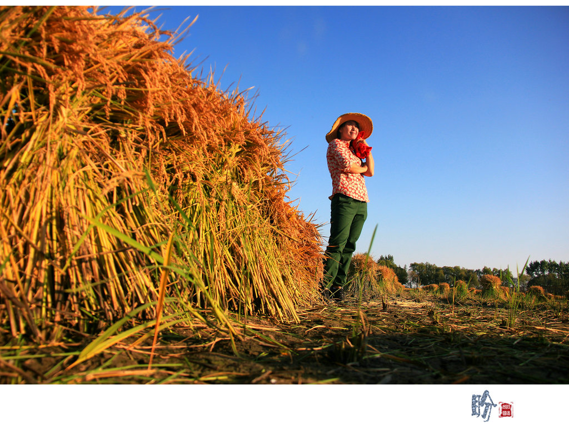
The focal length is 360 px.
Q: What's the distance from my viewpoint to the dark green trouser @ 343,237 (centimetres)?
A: 320.1 centimetres
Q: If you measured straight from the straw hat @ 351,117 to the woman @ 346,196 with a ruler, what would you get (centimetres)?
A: 87.6 centimetres
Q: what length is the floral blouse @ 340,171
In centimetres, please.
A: 58.1 centimetres
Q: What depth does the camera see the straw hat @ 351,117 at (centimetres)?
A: 355.9 centimetres
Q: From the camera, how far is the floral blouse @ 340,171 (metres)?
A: 3.249 metres
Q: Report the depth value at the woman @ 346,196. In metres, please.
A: 3.222 metres
